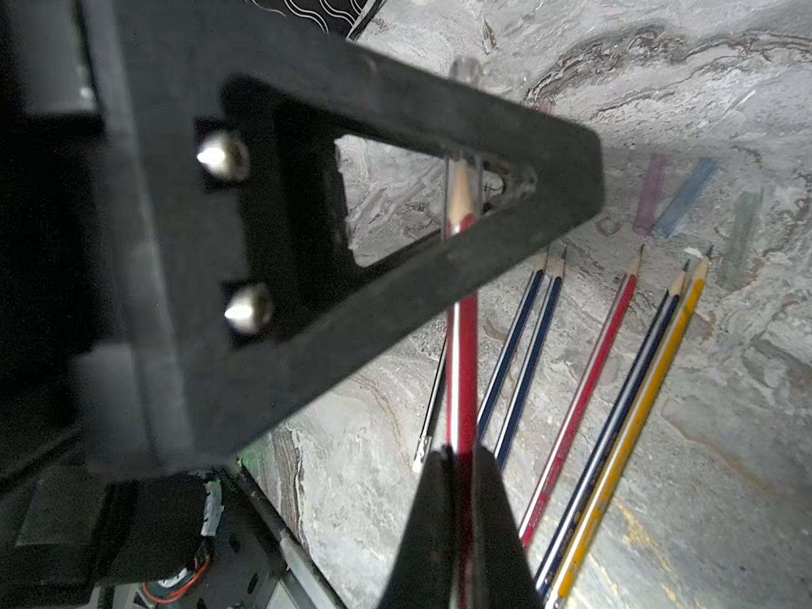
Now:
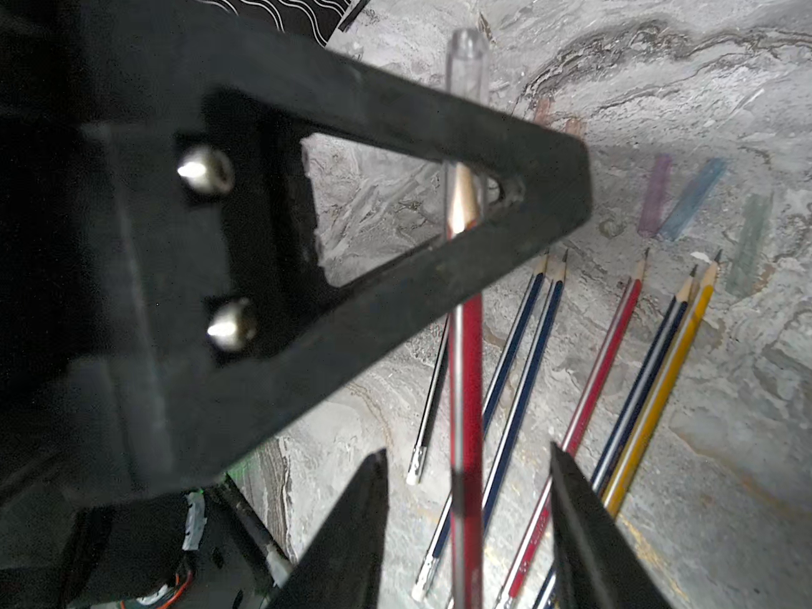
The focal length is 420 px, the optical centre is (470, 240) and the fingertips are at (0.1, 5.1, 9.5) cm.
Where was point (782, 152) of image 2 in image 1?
[772, 151]
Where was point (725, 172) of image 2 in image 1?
[717, 171]
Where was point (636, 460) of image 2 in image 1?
[630, 447]
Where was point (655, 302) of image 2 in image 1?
[649, 296]
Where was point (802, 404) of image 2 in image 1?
[788, 392]
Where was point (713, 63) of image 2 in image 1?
[707, 66]
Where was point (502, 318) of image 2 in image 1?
[504, 313]
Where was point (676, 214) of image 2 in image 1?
[670, 211]
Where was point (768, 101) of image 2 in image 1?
[759, 102]
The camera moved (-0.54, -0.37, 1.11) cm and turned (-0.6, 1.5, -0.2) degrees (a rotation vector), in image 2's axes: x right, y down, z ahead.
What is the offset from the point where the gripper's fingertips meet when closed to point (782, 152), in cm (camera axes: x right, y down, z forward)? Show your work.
Match in image 1: (772, 151)
Lens distortion: small
Without the rotation = (772, 151) rotated by (0.6, -1.5, 0.2) degrees = (757, 149)
Shift in x = 757 - 782 = -25 px
Pixels from centre = 757 - 470 = 287 px
Depth = (focal length * move right - pixels from centre * move ahead) / shift = (420 * (-0.54) - 287 * 1.11) / (-25) = (-226.8 - 318.57) / (-25) = -545.37 / (-25) = 21.8 cm
Right of the camera ~ 16.3 cm
Down from the camera ~ -4.3 cm
Offset = (right, down, depth) - fingertips = (16.3, -4.3, 21.8) - (0.1, 5.1, 9.5) = (16.2, -9.4, 12.3) cm
Between the fingers? no
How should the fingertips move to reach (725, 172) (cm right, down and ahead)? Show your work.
Match in image 1: (717, 171)
Lens distortion: small
Without the rotation = (717, 171) rotated by (0.6, -1.5, 0.2) degrees = (703, 168)
Shift in x = 703 - 725 = -22 px
Pixels from centre = 703 - 470 = 233 px
Depth = (focal length * move right - pixels from centre * move ahead) / shift = (420 * (-0.54) - 233 * 1.11) / (-22) = (-226.8 - 258.63) / (-22) = -485.43 / (-22) = 22.1 cm
Right of the camera ~ 13.5 cm
Down from the camera ~ -3.3 cm
Offset = (right, down, depth) - fingertips = (13.5, -3.3, 22.1) - (0.1, 5.1, 9.5) = (13.4, -8.4, 12.6) cm
Between the fingers? no
